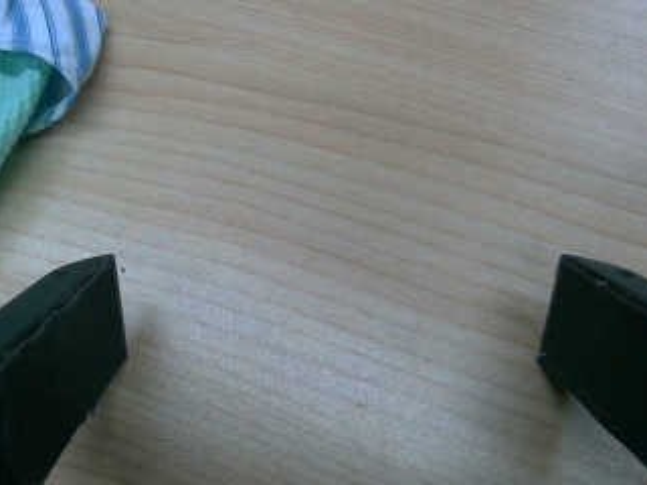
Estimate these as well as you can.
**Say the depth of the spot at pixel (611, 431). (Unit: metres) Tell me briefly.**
Roughly 0.073m.

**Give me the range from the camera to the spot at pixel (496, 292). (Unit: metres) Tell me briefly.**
0.102m, roughly.

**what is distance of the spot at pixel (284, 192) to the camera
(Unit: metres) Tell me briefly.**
Estimated at 0.111m.

